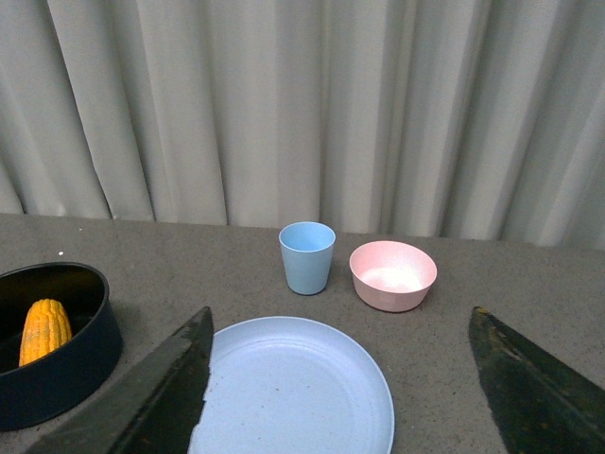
Input: The yellow-orange corn cob: lateral and vertical shift needed to align the TCP (mm)?
Output: Left: 297 mm, then down: 238 mm
Input: What's the distance between the gripper's fingertips and the plate at <295, 387> (mm)?
Output: 330 mm
Input: Along the gripper's pointing direction, how far is the fingertip plane from the yellow-orange corn cob (mm)?
Output: 232 mm
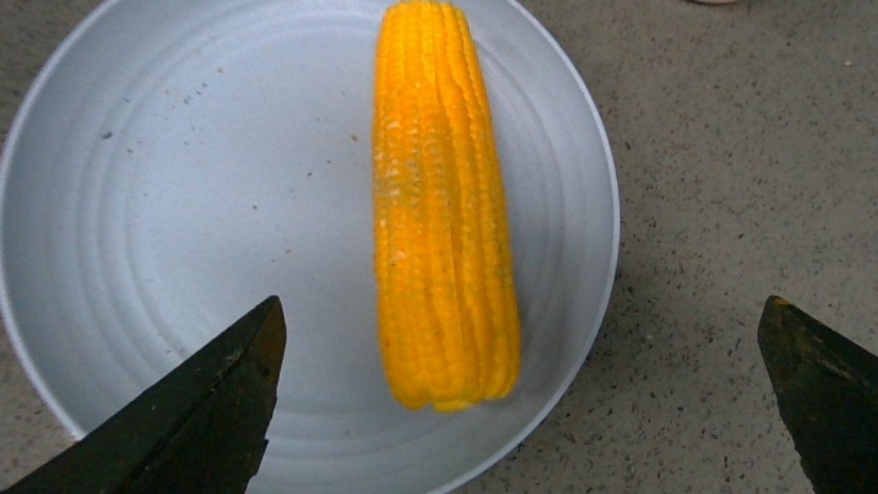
Input: What's the distance between the gripper's fingertips and the plate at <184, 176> (mm)?
Output: 174 mm
Input: Along the gripper's pointing direction, how far is the fingertip plane from the corn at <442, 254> (mm)?
Output: 77 mm
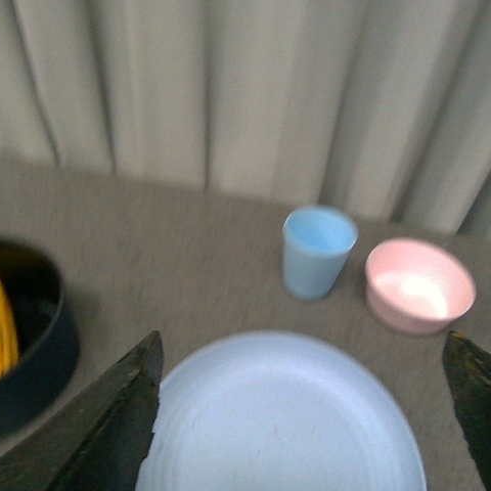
Input: What's the distance between the gripper's fingertips and the plate at <265, 411> (mm)?
Output: 286 mm
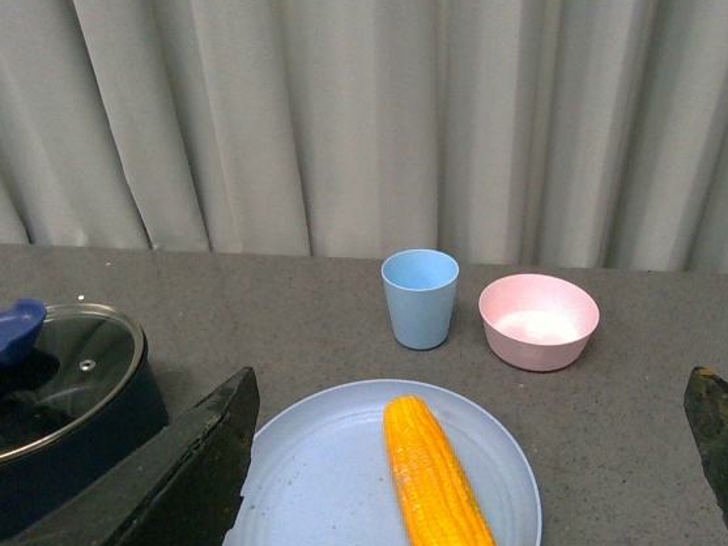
Input: What's the distance between the gripper's fingertips and the yellow-orange corn cob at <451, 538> (mm)?
Output: 255 mm
